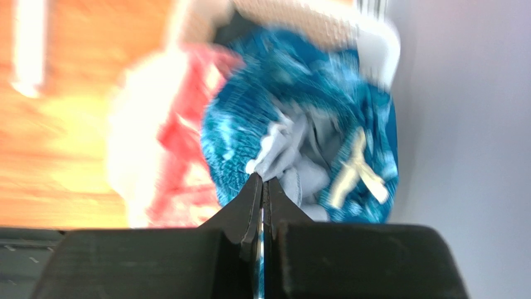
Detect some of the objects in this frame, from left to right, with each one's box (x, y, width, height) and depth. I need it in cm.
- white plastic object: [12, 0, 37, 98]; 42.6 cm
- red and white cloth: [107, 44, 135, 184]; 30.9 cm
- white laundry basket: [107, 0, 293, 228]; 31.7 cm
- white plastic object: [165, 0, 235, 91]; 32.9 cm
- black cloth: [213, 10, 47, 36]; 35.5 cm

